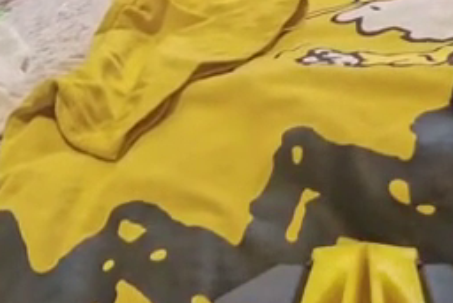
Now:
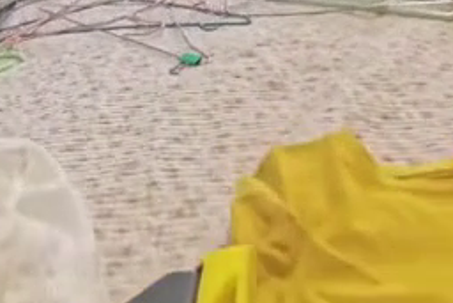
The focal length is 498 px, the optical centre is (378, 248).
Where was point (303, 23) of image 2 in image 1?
out of view
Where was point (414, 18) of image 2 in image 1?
out of view
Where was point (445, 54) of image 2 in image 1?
out of view
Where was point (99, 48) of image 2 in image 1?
out of view
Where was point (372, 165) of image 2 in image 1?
out of view
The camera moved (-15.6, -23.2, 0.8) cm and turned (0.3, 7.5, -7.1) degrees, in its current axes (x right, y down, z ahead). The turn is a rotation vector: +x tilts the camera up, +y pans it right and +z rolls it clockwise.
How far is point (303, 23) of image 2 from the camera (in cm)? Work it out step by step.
Same point in image 1: out of view, so can't triangulate
Depth ≈ 73.4 cm
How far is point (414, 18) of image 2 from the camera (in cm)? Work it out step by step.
Same point in image 1: out of view, so can't triangulate
Depth ≈ 77.9 cm
